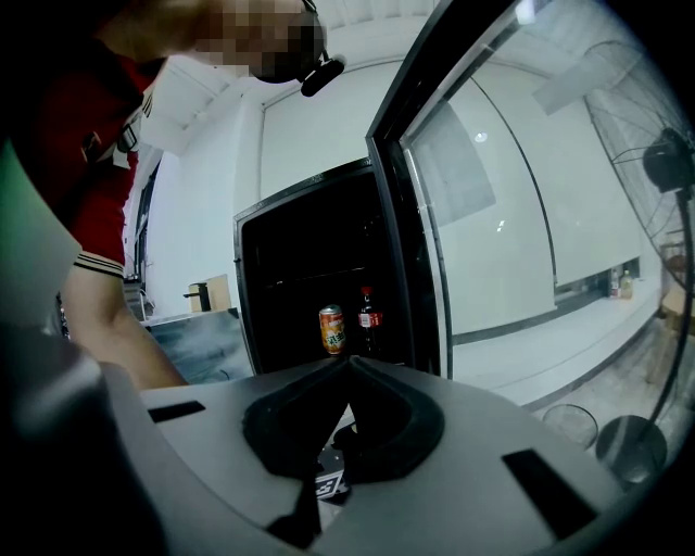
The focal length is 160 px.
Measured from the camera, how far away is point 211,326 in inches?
24.97

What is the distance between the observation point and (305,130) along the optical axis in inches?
37.92

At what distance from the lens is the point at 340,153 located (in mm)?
895

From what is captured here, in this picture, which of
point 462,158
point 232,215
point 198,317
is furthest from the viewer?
point 232,215

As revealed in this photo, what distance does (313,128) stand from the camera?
94.6 centimetres

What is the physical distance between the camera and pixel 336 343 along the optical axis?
1.293ft

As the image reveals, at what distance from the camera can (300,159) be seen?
97.4cm

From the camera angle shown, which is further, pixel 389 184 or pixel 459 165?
pixel 389 184

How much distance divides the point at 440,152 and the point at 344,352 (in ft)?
1.443

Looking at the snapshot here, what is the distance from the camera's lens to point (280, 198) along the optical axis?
29.4cm

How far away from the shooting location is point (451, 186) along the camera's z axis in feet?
0.428

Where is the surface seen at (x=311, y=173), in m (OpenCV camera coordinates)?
(-0.245, -0.662, 0.952)

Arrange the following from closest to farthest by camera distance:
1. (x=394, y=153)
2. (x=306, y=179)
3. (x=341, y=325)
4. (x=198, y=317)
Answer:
(x=394, y=153)
(x=306, y=179)
(x=341, y=325)
(x=198, y=317)

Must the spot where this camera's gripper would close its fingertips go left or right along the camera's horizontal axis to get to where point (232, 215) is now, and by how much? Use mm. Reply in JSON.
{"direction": "left", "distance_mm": 706}

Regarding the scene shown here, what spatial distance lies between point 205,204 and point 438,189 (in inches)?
59.62

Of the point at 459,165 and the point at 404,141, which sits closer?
the point at 459,165

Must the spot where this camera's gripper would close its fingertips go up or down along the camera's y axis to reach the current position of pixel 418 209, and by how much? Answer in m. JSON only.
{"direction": "up", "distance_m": 0.126}

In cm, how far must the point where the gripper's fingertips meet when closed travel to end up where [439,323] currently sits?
11.8

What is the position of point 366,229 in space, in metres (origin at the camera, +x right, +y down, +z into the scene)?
(0.034, -0.087, 0.307)

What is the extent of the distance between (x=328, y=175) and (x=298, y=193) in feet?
0.218

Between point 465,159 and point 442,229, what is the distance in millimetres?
71

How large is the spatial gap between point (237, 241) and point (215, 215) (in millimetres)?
939

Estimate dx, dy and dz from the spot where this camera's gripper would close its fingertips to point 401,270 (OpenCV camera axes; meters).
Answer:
(0.065, -0.057, 0.069)

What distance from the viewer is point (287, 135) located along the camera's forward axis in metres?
1.008

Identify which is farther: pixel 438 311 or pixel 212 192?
pixel 212 192

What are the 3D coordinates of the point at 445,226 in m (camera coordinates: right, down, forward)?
(0.098, -0.049, 0.149)

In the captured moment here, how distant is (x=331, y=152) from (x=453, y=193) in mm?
1077
